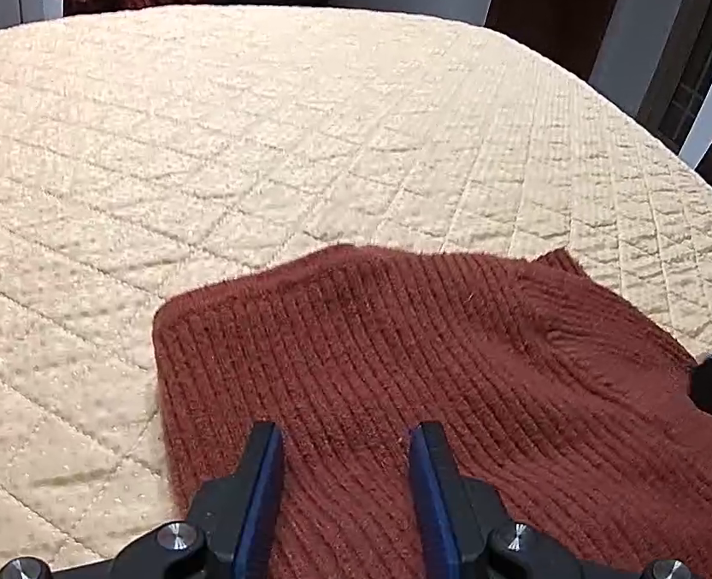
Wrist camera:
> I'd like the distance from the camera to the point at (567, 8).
It's roughly 2355 mm from the lens.
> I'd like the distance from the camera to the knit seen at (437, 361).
It's roughly 145 mm from the lens.
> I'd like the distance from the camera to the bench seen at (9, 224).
It's roughly 195 mm from the lens.
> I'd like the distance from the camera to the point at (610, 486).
It's roughly 116 mm from the lens.
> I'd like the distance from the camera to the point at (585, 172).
It's roughly 314 mm from the lens.
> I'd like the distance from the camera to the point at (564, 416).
It's roughly 132 mm from the lens.
